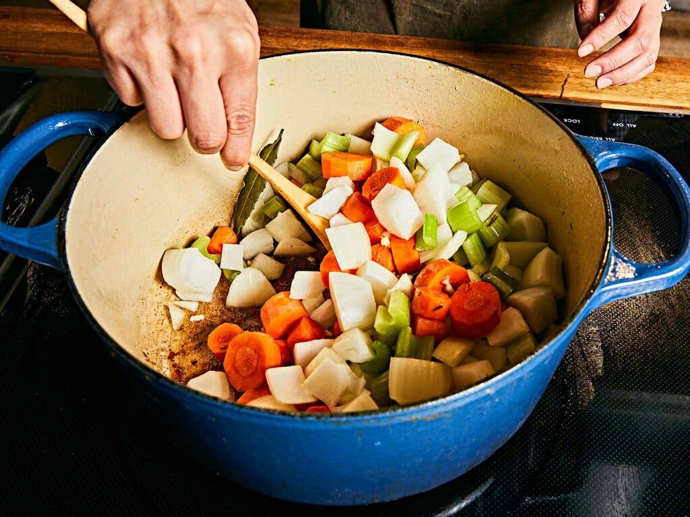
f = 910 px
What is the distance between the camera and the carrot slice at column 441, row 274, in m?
0.440 meters.
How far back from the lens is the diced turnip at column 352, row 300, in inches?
17.2 inches.
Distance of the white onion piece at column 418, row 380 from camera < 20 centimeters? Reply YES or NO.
NO.
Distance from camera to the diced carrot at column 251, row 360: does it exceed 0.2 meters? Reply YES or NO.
YES.
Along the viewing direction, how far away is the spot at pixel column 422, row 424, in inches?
13.5 inches.
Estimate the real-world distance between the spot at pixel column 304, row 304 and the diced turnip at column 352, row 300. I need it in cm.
3.6 centimeters.
